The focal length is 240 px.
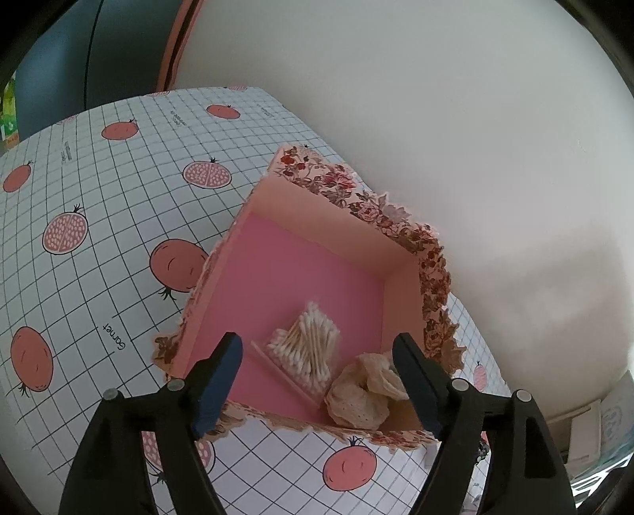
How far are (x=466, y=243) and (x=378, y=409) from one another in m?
0.435

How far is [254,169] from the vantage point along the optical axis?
358mm

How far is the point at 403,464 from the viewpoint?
23.7 centimetres

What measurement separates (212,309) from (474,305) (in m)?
0.580

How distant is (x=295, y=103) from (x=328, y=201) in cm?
49.5

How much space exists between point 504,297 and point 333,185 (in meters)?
0.499

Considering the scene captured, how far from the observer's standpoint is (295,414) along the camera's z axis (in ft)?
0.710

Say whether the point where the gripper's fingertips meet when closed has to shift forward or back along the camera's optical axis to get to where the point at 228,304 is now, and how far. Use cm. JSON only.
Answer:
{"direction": "forward", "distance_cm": 10.8}

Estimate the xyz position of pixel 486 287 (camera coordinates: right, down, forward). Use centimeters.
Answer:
(40.8, 3.6, 47.7)

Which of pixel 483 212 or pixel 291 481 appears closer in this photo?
pixel 291 481

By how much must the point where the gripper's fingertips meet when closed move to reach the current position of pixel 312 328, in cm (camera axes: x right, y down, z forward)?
(-0.3, 2.1, 10.9)

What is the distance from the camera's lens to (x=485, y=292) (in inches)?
19.05

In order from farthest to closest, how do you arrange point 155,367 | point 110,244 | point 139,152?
point 139,152 > point 110,244 > point 155,367

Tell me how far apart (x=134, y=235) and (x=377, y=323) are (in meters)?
0.329

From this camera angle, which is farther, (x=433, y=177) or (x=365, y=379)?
(x=433, y=177)

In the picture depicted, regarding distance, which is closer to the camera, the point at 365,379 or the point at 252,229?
the point at 365,379

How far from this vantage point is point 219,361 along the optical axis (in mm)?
81

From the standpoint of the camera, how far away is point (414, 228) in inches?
11.25

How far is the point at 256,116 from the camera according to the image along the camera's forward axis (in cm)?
44.7

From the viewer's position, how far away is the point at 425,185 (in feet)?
1.568

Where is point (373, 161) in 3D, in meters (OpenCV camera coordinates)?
(0.139, -0.264, 0.528)

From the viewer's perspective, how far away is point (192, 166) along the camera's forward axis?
0.990ft

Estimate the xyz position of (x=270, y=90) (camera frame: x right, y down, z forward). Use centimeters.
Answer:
(-14.2, -56.3, 59.2)

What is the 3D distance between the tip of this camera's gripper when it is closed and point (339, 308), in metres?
0.177

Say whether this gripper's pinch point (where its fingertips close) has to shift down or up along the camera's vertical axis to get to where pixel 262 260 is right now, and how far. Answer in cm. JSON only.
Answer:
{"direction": "up", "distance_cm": 4.9}

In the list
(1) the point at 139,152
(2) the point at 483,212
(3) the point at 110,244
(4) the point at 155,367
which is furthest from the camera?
(2) the point at 483,212

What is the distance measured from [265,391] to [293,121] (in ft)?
1.856
